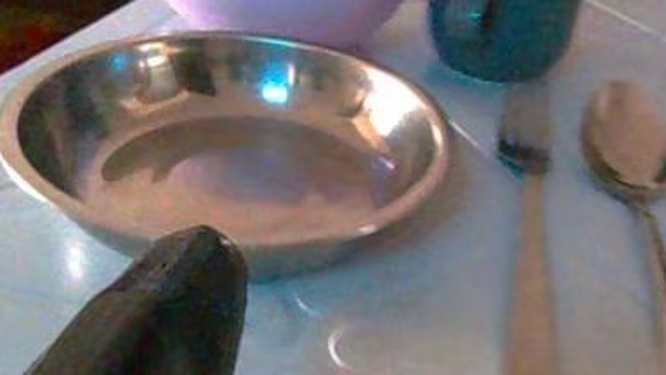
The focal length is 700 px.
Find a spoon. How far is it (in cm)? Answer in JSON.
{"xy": [625, 139], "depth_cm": 29.0}
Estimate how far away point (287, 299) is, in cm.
20.1
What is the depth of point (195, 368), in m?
0.078
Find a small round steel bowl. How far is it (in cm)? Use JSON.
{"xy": [297, 148], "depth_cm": 26.8}
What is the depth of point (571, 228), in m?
0.253
